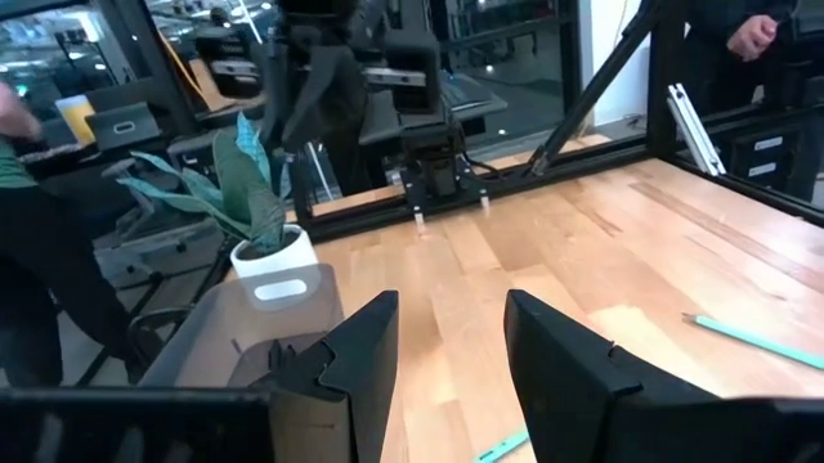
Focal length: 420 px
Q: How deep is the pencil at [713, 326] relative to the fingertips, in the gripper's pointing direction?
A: 20.8 centimetres.
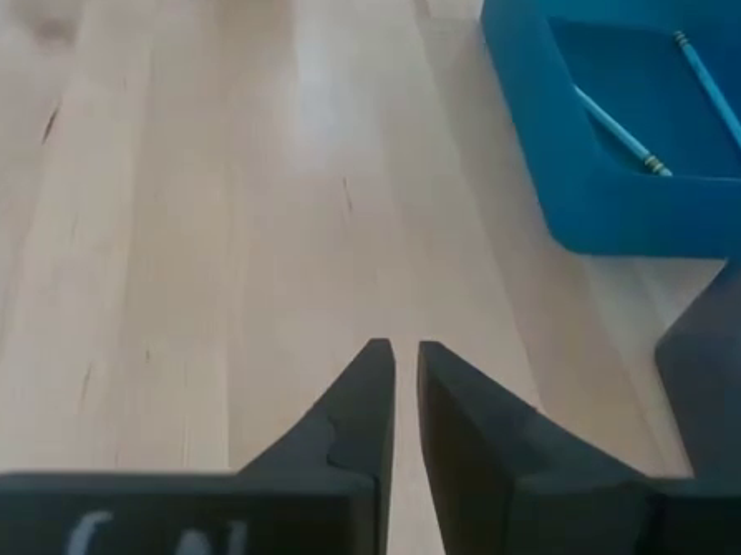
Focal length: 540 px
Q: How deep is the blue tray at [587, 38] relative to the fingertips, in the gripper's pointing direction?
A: 36.7 centimetres.
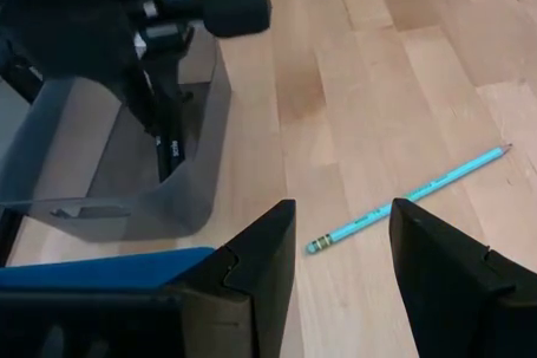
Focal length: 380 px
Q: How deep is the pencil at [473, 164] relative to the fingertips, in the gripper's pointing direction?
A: 19.0 centimetres.
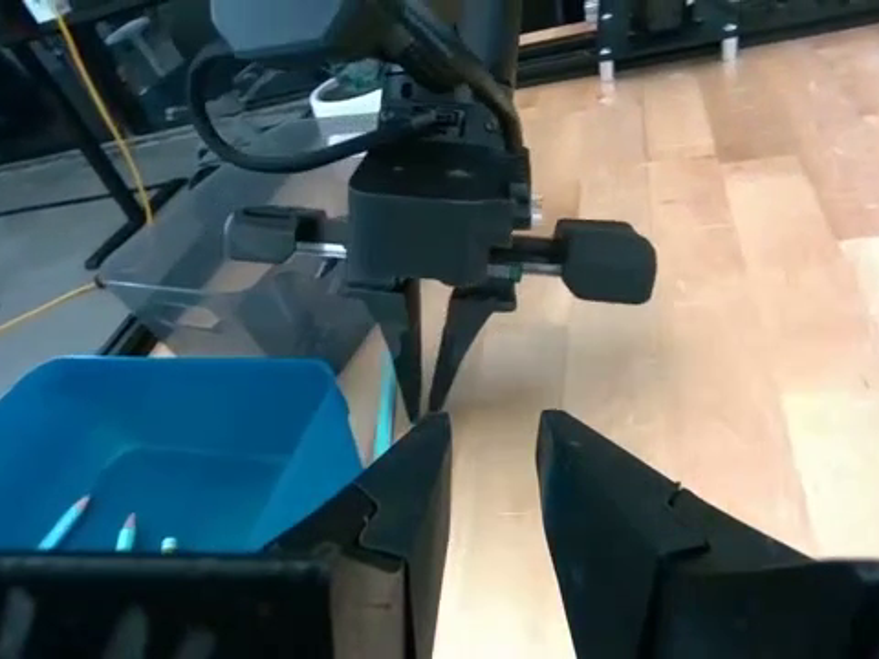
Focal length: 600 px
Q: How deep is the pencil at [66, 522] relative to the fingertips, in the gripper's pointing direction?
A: 15.2 centimetres.
